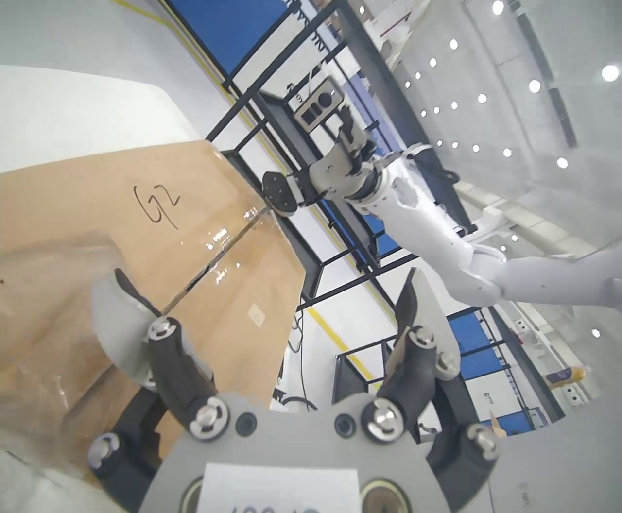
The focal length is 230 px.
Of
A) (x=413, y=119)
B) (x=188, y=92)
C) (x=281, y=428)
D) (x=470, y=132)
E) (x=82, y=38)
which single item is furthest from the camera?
(x=470, y=132)

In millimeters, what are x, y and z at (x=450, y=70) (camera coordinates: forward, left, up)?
(3913, -2762, 3428)

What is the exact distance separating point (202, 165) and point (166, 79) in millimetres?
2209

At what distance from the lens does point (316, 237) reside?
2.665 m

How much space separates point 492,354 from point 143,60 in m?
5.571

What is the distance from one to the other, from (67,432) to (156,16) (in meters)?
3.498

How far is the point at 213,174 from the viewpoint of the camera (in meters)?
0.275

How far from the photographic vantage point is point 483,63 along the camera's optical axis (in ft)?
11.162

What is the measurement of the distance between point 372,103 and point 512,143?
322.8cm

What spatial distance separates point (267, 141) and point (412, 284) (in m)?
3.210

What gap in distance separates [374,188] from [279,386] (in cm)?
120.2

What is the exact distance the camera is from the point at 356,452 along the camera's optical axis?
0.049 meters

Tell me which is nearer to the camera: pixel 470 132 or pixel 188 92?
pixel 188 92

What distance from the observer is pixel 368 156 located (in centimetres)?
26.2

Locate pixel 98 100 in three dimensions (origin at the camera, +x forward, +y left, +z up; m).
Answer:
(0.384, 0.354, 0.286)

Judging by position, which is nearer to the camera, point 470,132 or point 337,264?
point 337,264

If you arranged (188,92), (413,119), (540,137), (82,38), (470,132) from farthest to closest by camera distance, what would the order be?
(470,132) > (540,137) > (188,92) > (82,38) > (413,119)

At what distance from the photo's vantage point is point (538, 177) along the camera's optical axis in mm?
3761

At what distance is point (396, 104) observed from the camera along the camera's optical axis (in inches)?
26.14

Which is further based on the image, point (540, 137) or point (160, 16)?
point (540, 137)

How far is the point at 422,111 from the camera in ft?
15.612

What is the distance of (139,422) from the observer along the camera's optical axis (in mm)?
73

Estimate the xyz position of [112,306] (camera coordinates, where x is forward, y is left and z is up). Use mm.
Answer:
(78, 64, -16)
